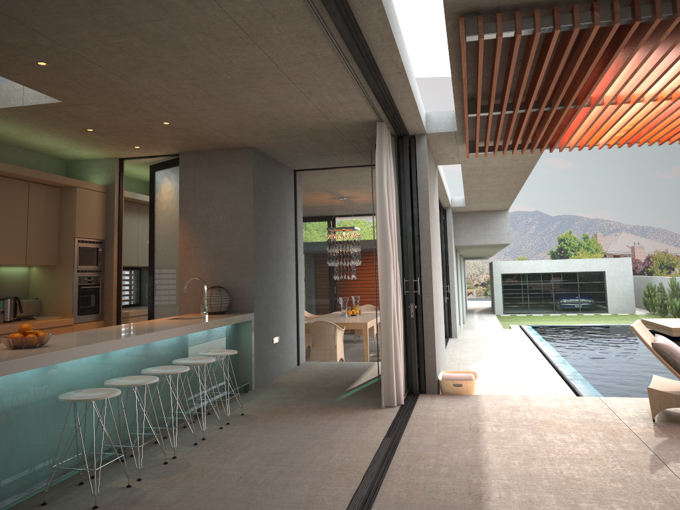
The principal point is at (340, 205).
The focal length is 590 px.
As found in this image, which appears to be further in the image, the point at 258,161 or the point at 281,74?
the point at 258,161

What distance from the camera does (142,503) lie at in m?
3.53

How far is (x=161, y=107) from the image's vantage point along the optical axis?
557cm

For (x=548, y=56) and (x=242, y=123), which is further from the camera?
(x=242, y=123)

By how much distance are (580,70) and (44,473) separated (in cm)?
474

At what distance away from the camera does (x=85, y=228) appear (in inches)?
286

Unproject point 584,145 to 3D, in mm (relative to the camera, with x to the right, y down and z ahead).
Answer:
(2861, -703, 6880)

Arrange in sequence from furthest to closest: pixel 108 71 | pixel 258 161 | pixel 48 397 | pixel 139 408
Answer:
pixel 258 161, pixel 139 408, pixel 108 71, pixel 48 397

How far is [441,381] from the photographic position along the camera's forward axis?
6.57 m

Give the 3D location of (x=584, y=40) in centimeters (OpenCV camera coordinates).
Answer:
(158, -107, 381)

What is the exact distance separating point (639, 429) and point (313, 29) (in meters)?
4.19

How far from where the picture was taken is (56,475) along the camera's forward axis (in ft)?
12.3

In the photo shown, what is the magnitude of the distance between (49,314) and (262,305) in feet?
8.32

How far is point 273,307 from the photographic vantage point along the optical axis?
7823 mm

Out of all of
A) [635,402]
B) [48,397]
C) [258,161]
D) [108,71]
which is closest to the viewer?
[48,397]

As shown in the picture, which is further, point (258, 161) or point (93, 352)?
point (258, 161)

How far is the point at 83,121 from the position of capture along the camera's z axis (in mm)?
5964

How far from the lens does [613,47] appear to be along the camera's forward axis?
3.97 m

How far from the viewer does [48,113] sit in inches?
222

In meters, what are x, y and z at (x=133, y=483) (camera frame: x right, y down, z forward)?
(-1.37, 1.84, 3.88)

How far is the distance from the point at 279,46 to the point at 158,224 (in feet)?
15.3

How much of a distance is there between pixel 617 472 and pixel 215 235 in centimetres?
502

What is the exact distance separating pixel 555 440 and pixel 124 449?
3340mm
